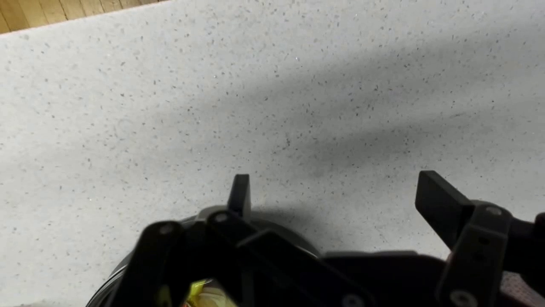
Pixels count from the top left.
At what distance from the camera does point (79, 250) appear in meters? 0.320 meters
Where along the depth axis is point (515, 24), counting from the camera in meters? 0.304 meters
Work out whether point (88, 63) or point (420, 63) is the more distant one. point (420, 63)
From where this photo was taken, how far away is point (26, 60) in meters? 0.253 meters
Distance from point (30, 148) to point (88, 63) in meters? 0.096 meters
